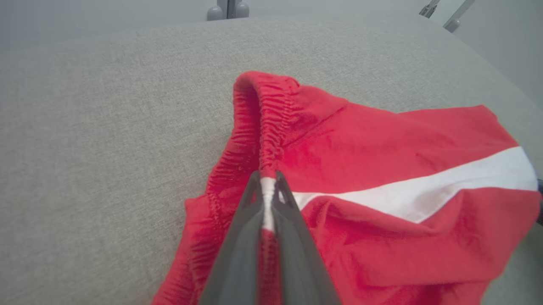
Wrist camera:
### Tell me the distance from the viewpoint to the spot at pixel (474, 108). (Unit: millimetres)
215

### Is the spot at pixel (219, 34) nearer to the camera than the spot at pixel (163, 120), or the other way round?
spot at pixel (163, 120)

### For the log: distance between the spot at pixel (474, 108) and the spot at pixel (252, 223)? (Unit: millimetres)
277

